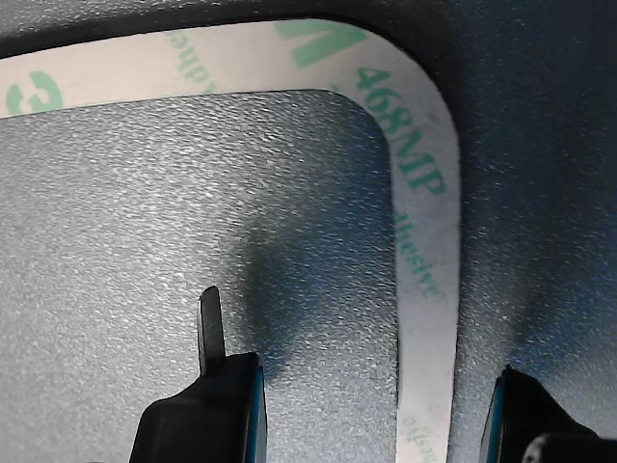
Prompt: Camera distance of the frame strip at column 424, row 290? Roughly is fine.
Response: ~115 millimeters

Prompt: What's the range from the camera to point column 374, row 152? Roughly is fine.
Response: ~109 millimeters

Prompt: Can you tell me whether point column 482, row 94 or point column 120, row 425 is closer to the camera?
Response: point column 482, row 94

Prompt: how far away is point column 482, row 94 from the frame strip at column 424, row 290
Roughly is fine.
Response: ~36 millimeters

Prompt: From where this photo was taken, how far away is point column 253, row 51? Roughly is fine.
Response: ~101 millimeters

Prompt: Distance of point column 33, row 228 from the lens? Roughly is fine.
Response: ~123 millimeters

Prompt: How far away from the viewer does point column 501, row 359 sit? Roughly is fine.
Response: ~127 millimeters

